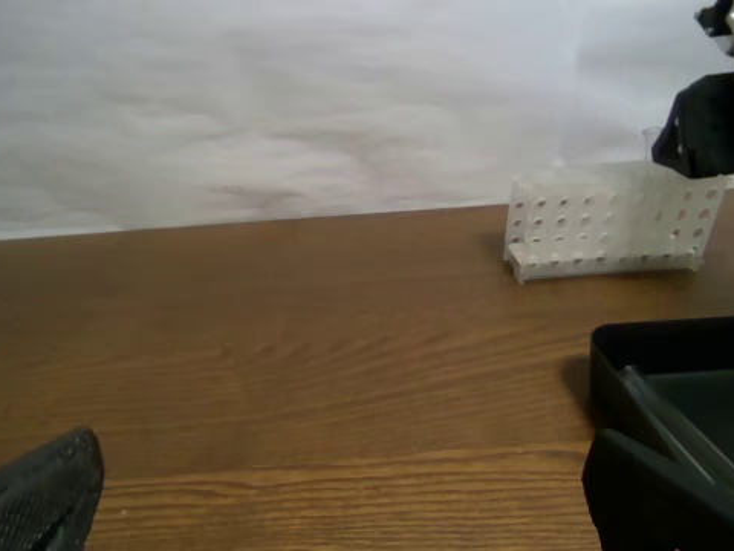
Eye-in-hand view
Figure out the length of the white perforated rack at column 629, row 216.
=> 7.4 inches
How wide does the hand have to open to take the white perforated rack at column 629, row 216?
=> 4.0 inches
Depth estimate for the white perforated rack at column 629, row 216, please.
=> 17.5 inches
